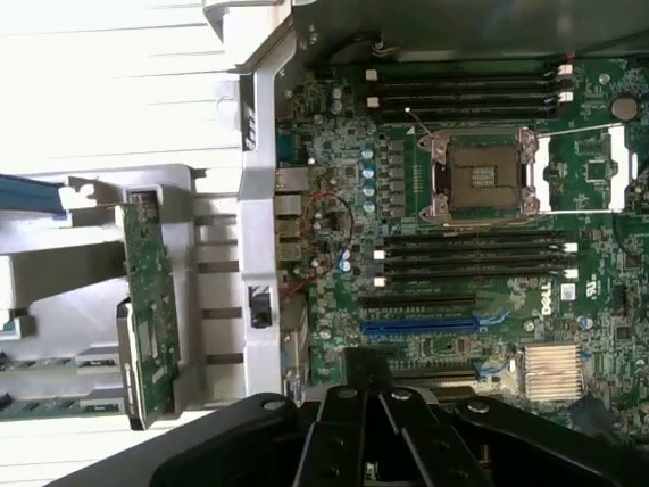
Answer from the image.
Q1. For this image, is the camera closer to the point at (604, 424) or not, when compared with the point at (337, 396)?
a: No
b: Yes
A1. a

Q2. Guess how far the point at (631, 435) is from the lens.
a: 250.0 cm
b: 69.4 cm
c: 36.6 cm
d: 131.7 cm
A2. c

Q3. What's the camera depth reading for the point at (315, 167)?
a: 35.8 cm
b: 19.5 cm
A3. a

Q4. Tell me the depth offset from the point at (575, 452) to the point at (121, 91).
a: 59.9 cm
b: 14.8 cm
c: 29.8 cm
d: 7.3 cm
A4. c

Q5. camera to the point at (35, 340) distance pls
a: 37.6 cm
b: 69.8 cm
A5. a

